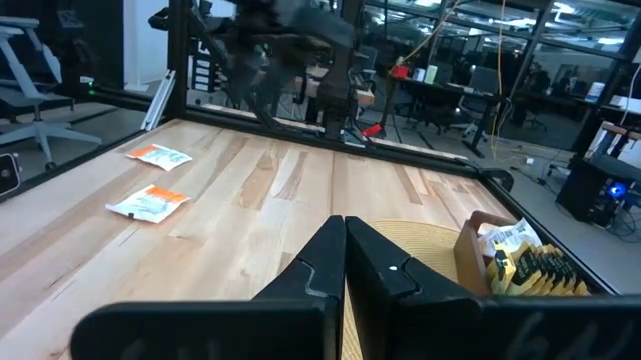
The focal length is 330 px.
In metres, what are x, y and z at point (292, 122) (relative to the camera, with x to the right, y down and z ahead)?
(-0.063, -0.135, 0.783)

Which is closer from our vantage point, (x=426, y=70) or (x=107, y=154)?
(x=107, y=154)

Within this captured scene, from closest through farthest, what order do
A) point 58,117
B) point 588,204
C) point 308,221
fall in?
point 308,221 → point 58,117 → point 588,204

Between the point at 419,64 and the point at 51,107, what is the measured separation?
122.21 inches

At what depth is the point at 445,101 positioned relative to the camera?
136.64 inches

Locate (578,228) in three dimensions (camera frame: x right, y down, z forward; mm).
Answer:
(2031, 393, 2516)

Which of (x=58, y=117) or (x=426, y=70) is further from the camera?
(x=426, y=70)

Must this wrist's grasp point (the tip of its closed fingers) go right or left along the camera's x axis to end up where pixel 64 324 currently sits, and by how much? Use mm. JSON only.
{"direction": "left", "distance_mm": 202}

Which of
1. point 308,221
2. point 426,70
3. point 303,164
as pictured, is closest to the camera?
point 308,221

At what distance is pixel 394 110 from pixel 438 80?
53.3cm

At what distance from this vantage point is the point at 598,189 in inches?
99.32

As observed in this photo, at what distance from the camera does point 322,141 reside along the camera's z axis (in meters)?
0.718

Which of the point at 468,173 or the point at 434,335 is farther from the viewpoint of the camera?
the point at 468,173

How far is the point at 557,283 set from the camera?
28.7 centimetres

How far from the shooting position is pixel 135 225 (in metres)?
0.362

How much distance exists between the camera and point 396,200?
547mm

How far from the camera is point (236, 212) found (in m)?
0.425

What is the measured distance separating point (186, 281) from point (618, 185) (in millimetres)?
3253

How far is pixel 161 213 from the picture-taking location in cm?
39.1

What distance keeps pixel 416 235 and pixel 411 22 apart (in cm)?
341.0

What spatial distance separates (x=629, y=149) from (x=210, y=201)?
3740 mm

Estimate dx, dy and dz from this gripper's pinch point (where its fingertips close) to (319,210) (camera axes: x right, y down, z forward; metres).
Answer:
(-0.009, 0.028, 0.362)

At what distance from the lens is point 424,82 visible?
3.329 metres

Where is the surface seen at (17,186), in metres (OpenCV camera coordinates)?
(-0.340, 0.009, 0.363)

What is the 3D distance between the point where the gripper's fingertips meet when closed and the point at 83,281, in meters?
0.285

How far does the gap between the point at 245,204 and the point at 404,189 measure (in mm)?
299

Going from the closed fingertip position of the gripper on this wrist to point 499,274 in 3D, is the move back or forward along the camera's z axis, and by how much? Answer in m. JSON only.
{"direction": "forward", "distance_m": 0.209}
